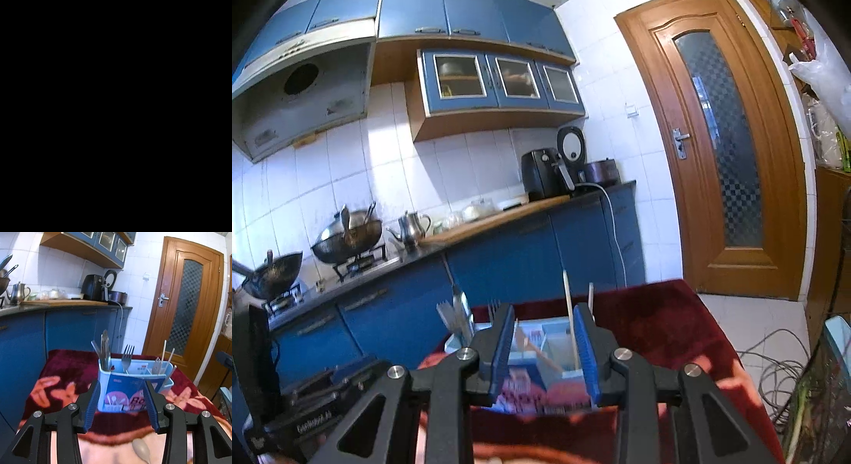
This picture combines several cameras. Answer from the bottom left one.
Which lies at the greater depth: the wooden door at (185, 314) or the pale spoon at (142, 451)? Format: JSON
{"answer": "wooden door"}

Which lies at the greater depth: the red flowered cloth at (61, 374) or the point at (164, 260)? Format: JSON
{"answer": "point at (164, 260)"}

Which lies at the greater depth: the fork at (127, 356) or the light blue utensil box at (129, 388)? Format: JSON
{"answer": "fork"}

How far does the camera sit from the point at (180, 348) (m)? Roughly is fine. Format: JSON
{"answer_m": 1.44}

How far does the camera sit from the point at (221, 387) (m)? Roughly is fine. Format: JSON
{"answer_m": 0.51}

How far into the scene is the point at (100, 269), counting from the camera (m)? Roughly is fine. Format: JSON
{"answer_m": 1.46}

